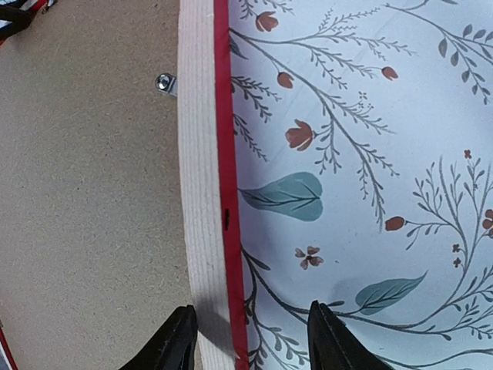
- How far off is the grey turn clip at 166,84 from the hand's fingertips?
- about 11 centimeters
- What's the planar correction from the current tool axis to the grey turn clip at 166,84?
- 4 centimeters left, 8 centimeters up
